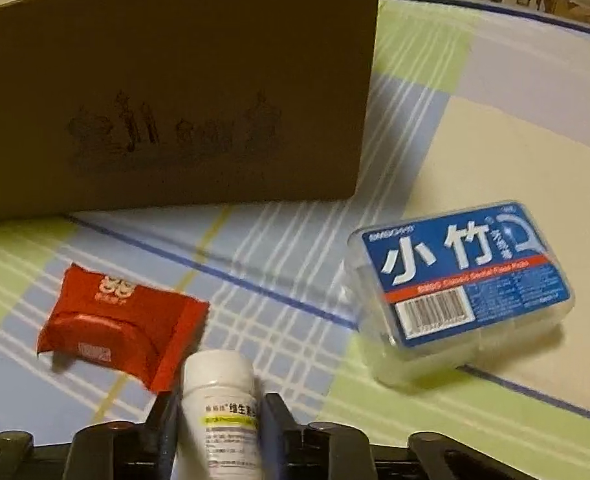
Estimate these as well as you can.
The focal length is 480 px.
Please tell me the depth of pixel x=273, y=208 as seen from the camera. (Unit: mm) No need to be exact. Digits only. 231
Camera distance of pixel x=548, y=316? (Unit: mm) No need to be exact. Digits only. 169
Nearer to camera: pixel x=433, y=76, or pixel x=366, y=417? pixel x=366, y=417
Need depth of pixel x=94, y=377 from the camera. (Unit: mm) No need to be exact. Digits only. 179
